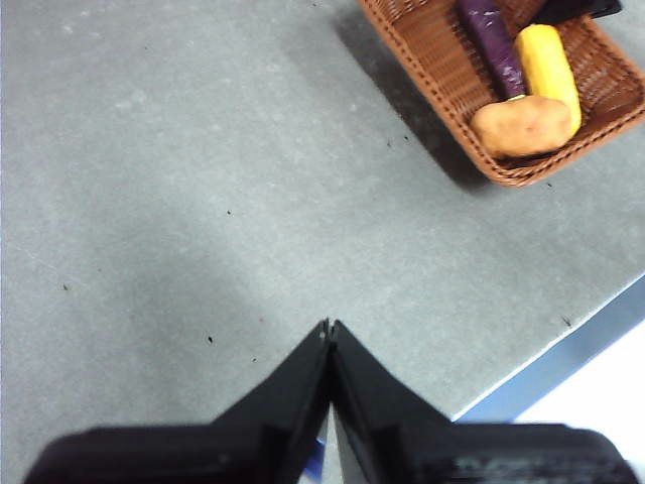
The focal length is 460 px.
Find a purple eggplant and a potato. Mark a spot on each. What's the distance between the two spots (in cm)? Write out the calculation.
Purple eggplant: at (480, 15), depth ~ 49.1 cm
Potato: at (529, 125), depth ~ 40.8 cm
Offset in the image plane ~ 13.9 cm
Depth offset = 49.1 - 40.8 = 8.3 cm
Total distance = sqrt(offset in the image plane**2 + depth offset**2) = sqrt(13.9**2 + 8.3**2) = 16.2 cm
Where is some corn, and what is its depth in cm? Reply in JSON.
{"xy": [538, 44], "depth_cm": 45.5}
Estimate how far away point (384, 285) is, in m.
0.410
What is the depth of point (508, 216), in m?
0.469
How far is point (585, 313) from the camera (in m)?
0.426
